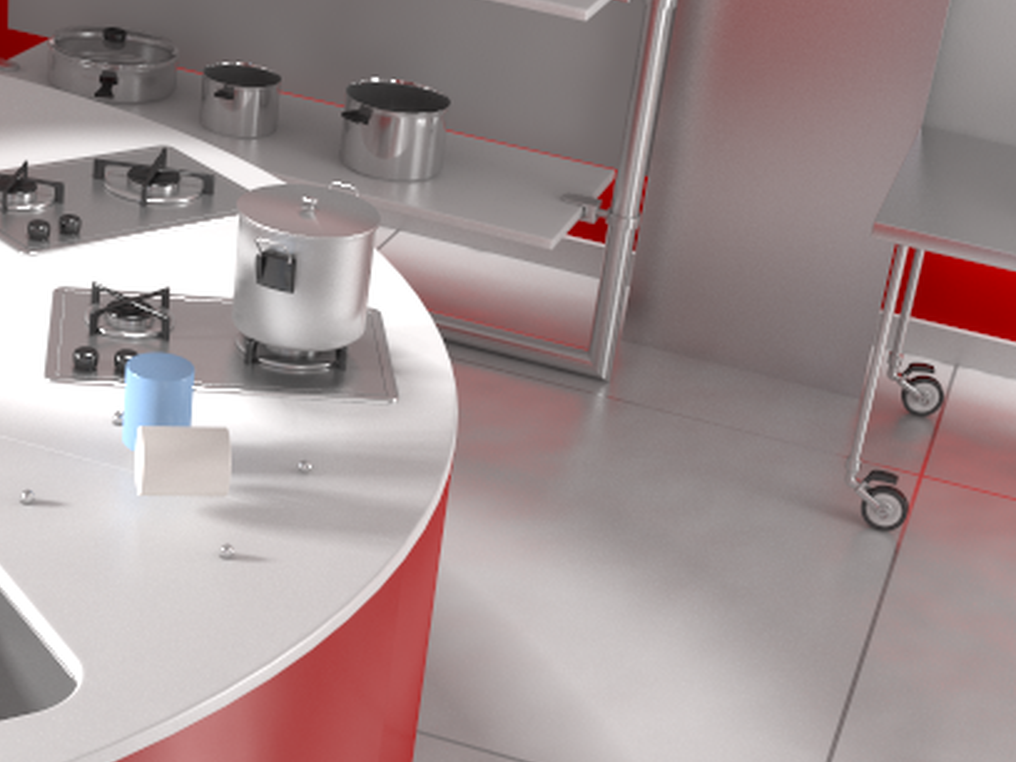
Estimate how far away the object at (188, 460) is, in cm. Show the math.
Edges: (134, 460), (231, 460)
Physical size ≈ 11.2 cm
Size in pixels = 231 - 134 = 97 px
Focal length ≈ 2210 px
Distance = focal length × physical size / size in pixels = 2210 × 11.2 / 97 = 255.2 cm
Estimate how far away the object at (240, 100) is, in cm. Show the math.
Edges: (201, 100), (279, 100)
Physical size ≈ 18.1 cm
Size in pixels = 279 - 201 = 78 px
Distance = focal length × physical size / size in pixels = 2210 × 18.1 / 78 = 512.8 cm
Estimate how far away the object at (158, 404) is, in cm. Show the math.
Edges: (132, 355), (132, 451)
Physical size ≈ 11.4 cm
Size in pixels = 451 - 355 = 96 px
Distance = focal length × physical size / size in pixels = 2210 × 11.4 / 96 = 262.4 cm
